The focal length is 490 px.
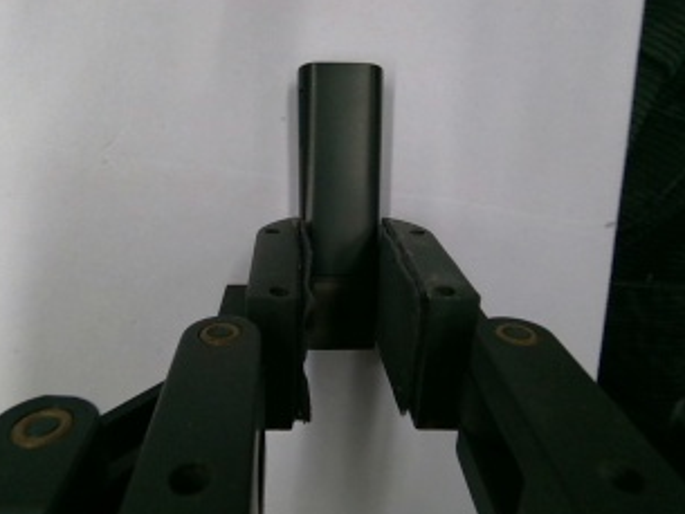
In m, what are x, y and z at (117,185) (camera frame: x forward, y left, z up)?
(0.109, 0.052, 0.017)

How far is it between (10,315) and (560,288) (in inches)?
5.06

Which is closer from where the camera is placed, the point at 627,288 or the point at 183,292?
the point at 183,292

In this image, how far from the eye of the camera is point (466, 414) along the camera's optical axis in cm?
8.0

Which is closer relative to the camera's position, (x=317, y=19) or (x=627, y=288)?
(x=317, y=19)

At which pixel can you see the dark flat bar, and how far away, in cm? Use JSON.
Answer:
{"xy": [340, 149], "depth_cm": 9.5}

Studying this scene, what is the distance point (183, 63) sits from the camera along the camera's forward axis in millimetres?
110

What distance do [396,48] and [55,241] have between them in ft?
0.298

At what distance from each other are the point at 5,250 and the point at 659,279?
202mm

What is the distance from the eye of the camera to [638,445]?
0.181 feet

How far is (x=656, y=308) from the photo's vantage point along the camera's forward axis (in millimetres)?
172

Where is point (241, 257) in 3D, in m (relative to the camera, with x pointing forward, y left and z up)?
(0.112, 0.024, 0.000)

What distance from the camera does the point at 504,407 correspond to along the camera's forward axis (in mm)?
64

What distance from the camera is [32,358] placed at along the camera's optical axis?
108 mm

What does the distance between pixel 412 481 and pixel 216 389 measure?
0.242 ft

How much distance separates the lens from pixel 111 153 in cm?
10.9

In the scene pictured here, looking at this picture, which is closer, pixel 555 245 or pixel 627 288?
pixel 555 245

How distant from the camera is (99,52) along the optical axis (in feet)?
0.356
